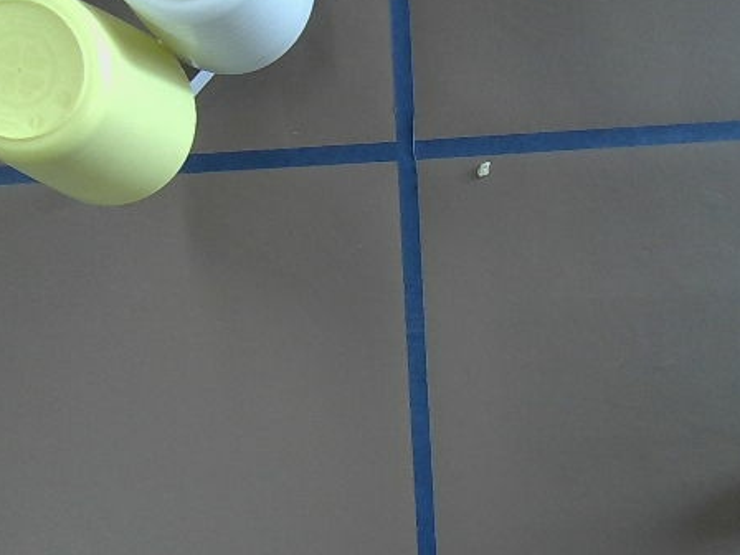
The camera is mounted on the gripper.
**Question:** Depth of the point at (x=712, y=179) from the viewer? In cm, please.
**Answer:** 39.5 cm

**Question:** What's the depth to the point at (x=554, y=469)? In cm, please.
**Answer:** 39.9 cm

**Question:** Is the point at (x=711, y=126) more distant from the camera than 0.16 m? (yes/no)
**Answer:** yes

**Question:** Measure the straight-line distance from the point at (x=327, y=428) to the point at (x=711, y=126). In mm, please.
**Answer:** 250 mm

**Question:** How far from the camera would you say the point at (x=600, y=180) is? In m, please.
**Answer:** 0.397 m

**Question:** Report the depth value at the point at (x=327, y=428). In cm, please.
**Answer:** 40.2 cm

